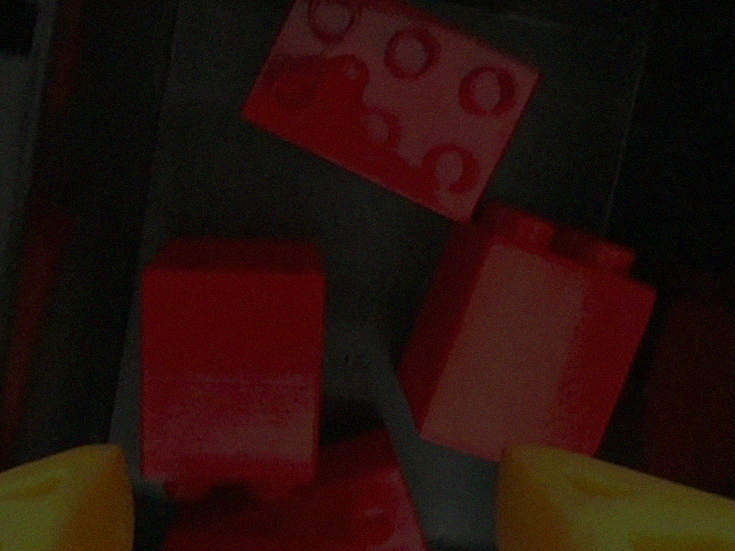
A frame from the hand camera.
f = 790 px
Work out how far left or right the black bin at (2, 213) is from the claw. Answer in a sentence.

With respect to the gripper tips, the lateral displacement of the black bin at (2, 213) is 1.4 inches to the left.

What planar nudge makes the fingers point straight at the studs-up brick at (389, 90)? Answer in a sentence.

Pointing the fingers straight at the studs-up brick at (389, 90) calls for a shift of 0.6 inches to the right and 1.1 inches up.

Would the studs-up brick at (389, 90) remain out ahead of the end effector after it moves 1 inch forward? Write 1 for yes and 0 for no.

1

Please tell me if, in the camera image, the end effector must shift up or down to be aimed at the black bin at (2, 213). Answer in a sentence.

To face the black bin at (2, 213) head-on, the arm should shift in its camera frame up.

